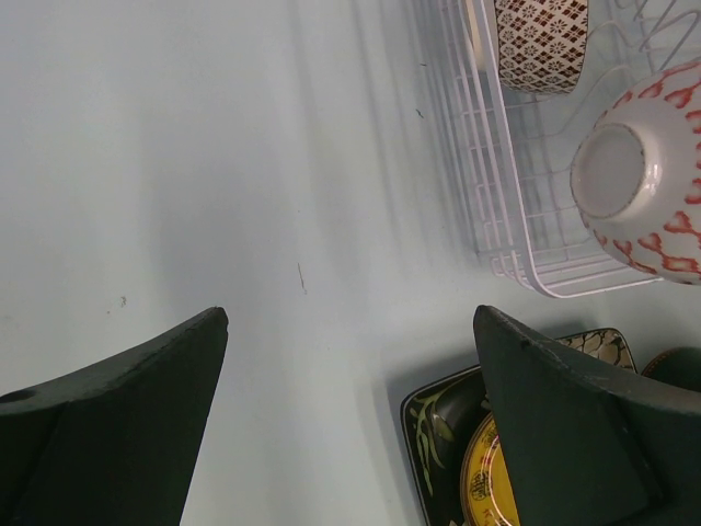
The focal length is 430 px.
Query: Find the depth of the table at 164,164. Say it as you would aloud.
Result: three hundred forty-three millimetres
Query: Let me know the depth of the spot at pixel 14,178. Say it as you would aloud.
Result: three hundred thirty-two millimetres
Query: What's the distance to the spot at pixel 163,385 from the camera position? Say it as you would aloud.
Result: one hundred one millimetres
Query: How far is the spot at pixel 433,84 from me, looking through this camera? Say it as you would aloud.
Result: three hundred sixty-eight millimetres
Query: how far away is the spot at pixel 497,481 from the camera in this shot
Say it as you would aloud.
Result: three hundred forty-one millimetres
